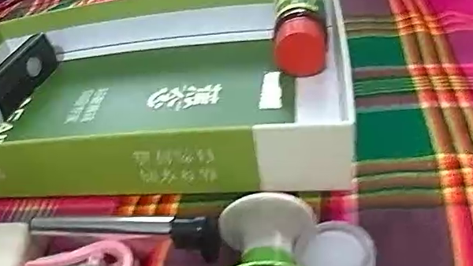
<question>Spin the picture a full turn in its own plane. Which side of the green booklet is the red cap at pixel x=299, y=39 on then, left or right?</question>
<answer>right</answer>
<question>Suppose the green booklet slid a tiny bit right within the picture. Would its on-screen distance from the red cap at pixel x=299, y=39 grow?</question>
<answer>no</answer>
<question>If the items were numbered upward starting from the bottom of the picture, which of the green booklet or the red cap at pixel x=299, y=39 gets the larger number?</question>
<answer>the red cap</answer>
